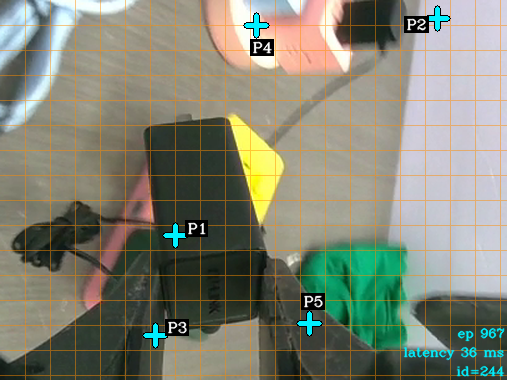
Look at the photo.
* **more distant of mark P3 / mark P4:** Mark P4.
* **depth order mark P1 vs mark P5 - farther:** Mark P1.
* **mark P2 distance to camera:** 86.5 centimeters.
